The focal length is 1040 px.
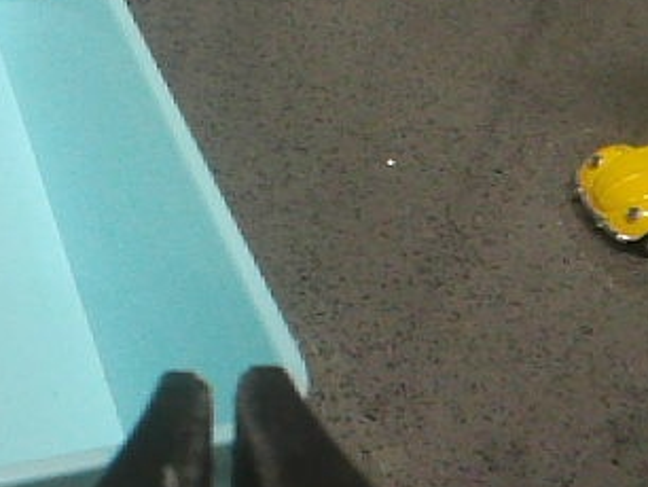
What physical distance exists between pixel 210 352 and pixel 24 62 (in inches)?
7.70

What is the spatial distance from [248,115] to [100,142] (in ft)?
0.476

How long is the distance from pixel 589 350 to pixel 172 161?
0.644ft

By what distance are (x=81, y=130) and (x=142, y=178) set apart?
6.0 centimetres

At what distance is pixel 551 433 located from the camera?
35.6 centimetres

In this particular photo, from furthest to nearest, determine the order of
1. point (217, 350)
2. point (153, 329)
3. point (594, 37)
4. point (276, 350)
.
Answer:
point (594, 37), point (153, 329), point (217, 350), point (276, 350)

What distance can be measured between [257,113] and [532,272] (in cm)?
13.2

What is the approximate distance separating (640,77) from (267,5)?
0.192 meters

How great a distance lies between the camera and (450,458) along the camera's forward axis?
13.32 inches

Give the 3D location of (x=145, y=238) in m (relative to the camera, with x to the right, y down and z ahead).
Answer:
(-0.048, -0.001, 0.276)

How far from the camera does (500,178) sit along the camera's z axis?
1.490 ft

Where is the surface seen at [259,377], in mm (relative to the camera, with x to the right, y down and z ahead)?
(-7, 15, 114)

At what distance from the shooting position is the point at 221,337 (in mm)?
237

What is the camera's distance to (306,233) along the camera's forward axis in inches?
15.66

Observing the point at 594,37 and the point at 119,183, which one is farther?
the point at 594,37

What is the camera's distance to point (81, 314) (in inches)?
13.20

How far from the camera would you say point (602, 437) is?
36.0cm

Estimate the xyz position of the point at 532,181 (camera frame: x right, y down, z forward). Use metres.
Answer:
(0.089, -0.027, 0.458)

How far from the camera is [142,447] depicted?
0.091 metres

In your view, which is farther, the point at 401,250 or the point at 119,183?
the point at 401,250

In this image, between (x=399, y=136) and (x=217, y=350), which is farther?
(x=399, y=136)

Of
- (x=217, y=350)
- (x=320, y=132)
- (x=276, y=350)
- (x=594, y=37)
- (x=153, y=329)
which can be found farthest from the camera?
(x=594, y=37)

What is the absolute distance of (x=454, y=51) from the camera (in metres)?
0.524
